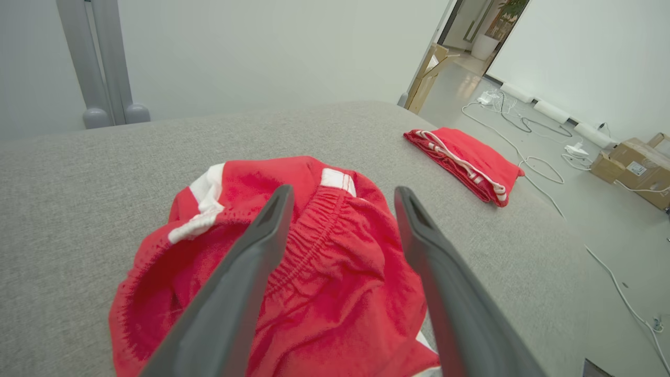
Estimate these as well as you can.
Tell me the distance from the viewpoint to the garment seen at (324, 246). Round it. Reply in plain English.
Answer: I'd estimate 13 cm.
The spot at pixel (549, 119): more than 180 cm from the lens or not? Write 1 for yes and 0 for no.
Answer: 1
I'd like to know which is nearer the camera: the spot at pixel (197, 198) or the spot at pixel (214, 20). Reply in plain English.
Answer: The spot at pixel (197, 198), it seems.
What is the depth value of the spot at pixel (211, 261)? Round it. Reply in plain English.
Answer: Somewhere near 13 cm.
In this picture, how far from the camera is the spot at pixel (569, 164)? Round it. Reply in plain English.
Answer: The spot at pixel (569, 164) sits about 208 cm away.
Is the spot at pixel (524, 206) nearer to the camera than the spot at pixel (216, 288), or the other way round? Reply in plain English.
Answer: Should be the spot at pixel (216, 288).
